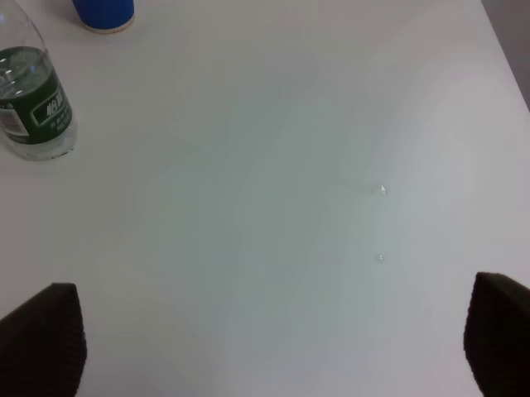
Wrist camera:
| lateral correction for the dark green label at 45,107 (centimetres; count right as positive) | -17.4 |
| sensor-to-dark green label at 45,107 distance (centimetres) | 39.5 |
